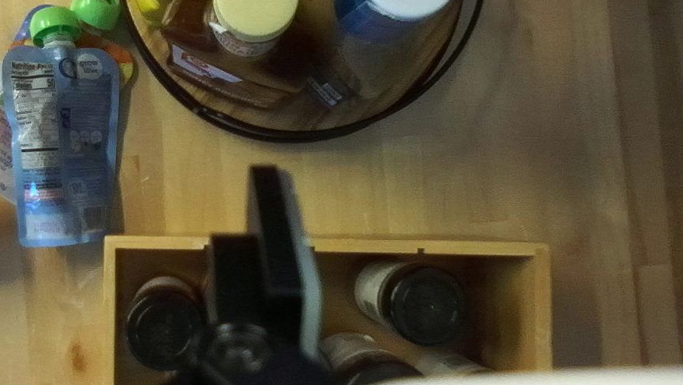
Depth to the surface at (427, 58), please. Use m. 0.571
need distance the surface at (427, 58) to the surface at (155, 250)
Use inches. 8.8
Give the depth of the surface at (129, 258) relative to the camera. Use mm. 513
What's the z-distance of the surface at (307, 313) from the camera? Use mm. 124
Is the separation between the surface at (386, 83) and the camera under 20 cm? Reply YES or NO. NO.
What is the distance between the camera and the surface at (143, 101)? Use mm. 544
